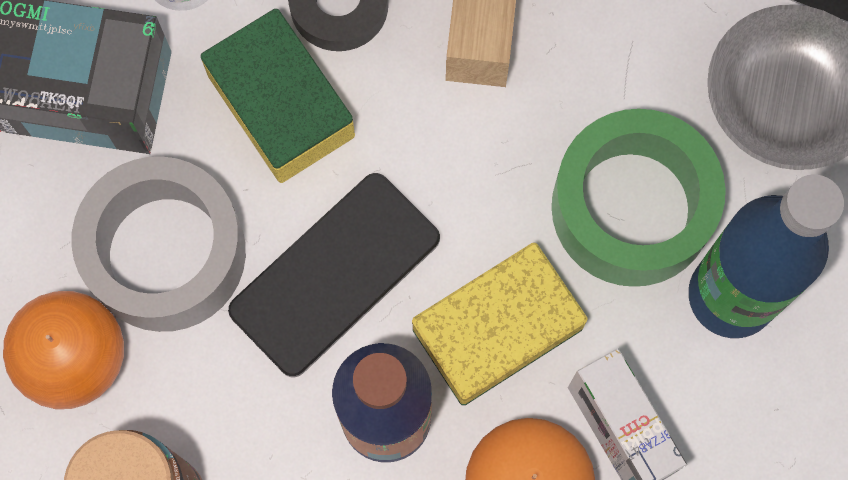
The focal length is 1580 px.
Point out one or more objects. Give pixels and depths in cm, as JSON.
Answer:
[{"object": "bottle", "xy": [765, 258], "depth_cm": 89.6}]

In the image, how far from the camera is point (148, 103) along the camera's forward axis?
105.4 centimetres

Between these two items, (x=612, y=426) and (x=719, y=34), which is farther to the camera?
(x=719, y=34)

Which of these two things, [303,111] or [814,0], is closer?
[303,111]

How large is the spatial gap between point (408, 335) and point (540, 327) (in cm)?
9.1

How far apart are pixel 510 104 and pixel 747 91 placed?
0.163 meters

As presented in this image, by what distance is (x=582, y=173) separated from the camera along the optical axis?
103.1cm

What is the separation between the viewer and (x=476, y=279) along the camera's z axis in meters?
1.030

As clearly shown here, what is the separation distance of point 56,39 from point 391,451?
1.137 ft

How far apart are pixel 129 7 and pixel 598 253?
37.4 centimetres

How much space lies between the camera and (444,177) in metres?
1.080

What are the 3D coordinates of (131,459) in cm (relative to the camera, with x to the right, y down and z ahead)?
(-16.4, 12.3, 89.0)

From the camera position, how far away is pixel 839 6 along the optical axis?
5.260 feet

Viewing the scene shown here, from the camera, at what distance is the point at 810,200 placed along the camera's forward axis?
83.6 cm

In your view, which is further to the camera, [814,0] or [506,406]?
[814,0]

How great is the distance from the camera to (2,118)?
1.054m

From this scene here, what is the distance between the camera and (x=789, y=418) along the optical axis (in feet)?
3.411

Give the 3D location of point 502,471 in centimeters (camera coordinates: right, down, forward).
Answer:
(4.8, 14.0, 96.0)
